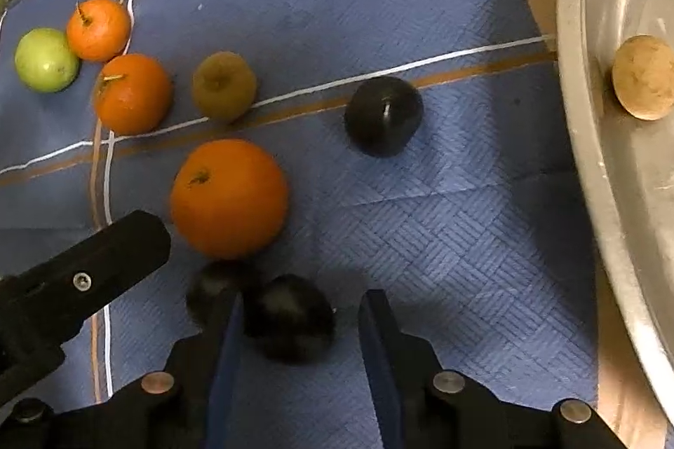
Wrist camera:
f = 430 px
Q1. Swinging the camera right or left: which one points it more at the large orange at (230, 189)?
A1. Left

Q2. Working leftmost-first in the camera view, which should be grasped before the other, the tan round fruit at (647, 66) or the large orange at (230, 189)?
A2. The large orange

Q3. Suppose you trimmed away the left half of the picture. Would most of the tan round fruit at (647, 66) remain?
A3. Yes

